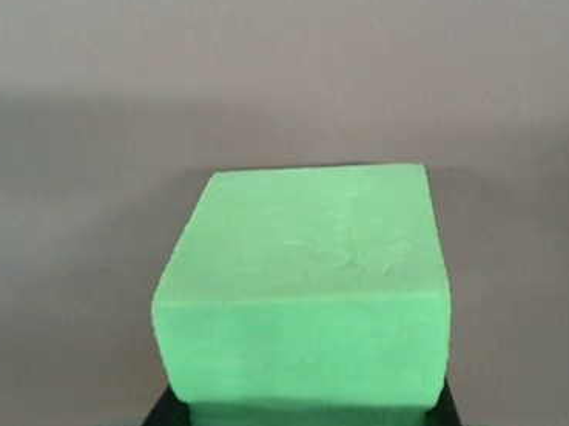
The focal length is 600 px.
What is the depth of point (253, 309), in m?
0.11
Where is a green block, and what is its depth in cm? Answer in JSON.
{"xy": [303, 309], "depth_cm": 11.2}
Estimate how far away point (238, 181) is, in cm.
15.8
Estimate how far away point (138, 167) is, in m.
0.19
